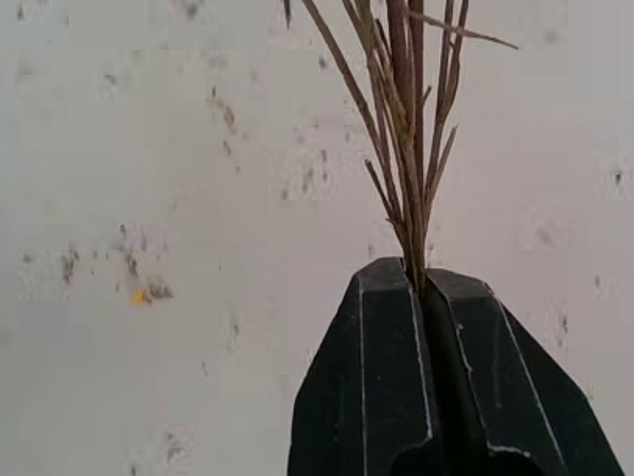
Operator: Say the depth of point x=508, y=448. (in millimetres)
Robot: About 61mm.
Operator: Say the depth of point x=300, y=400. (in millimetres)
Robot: About 68mm.
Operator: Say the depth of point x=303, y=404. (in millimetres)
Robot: About 67mm.
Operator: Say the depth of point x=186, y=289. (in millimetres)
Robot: About 184mm.
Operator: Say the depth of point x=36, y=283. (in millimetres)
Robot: About 182mm.
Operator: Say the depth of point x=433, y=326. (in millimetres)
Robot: About 80mm.
